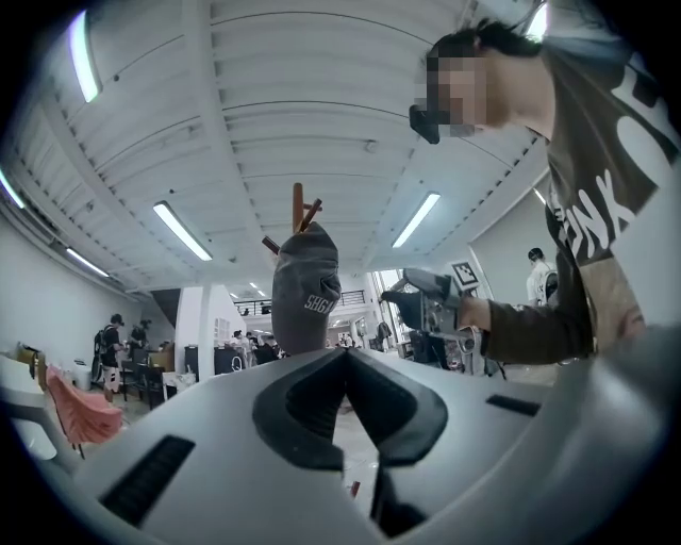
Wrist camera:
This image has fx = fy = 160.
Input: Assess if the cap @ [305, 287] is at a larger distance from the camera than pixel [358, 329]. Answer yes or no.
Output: no
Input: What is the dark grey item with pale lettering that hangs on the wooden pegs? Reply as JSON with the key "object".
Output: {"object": "cap"}
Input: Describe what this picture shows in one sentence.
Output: A fisheye view from a gripper with dark fingers shows a grey cap hanging on a wooden stand in a large white room, with a person whose face is pixelated leaning in on the right and other people in the background.
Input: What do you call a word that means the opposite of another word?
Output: An antonym
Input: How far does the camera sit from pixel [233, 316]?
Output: roughly 4.80 m
